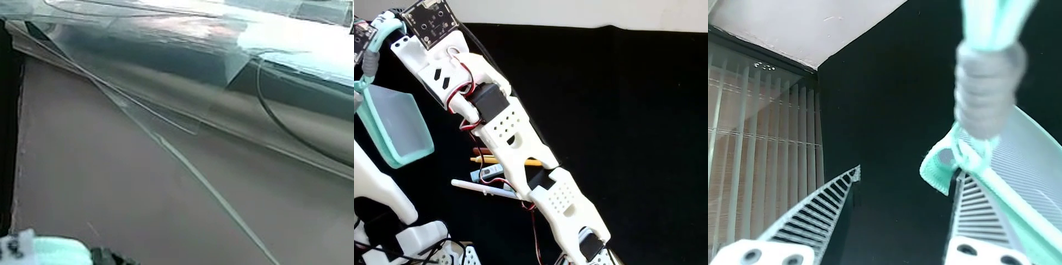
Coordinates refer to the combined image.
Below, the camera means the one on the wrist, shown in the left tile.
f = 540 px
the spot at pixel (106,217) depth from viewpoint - 57 cm
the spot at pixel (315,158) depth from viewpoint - 39 cm
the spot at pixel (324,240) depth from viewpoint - 41 cm
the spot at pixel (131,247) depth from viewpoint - 55 cm
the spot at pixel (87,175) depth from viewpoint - 57 cm
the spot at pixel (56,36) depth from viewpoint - 47 cm
